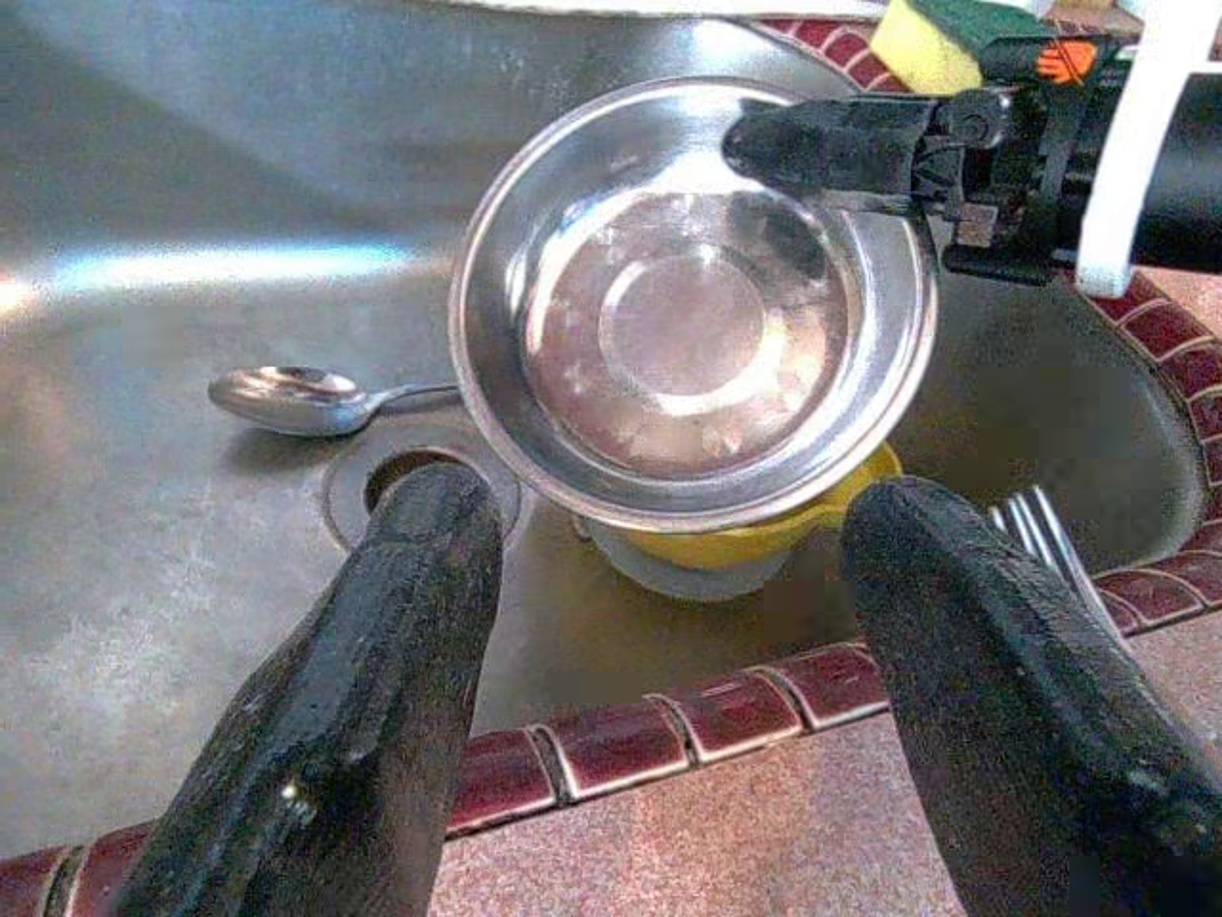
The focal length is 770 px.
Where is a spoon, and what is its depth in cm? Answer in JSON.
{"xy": [306, 398], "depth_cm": 33.9}
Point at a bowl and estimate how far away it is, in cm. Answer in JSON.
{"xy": [688, 306], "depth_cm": 25.9}
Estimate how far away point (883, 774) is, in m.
0.122
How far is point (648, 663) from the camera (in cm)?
30.7
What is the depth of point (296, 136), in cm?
34.2
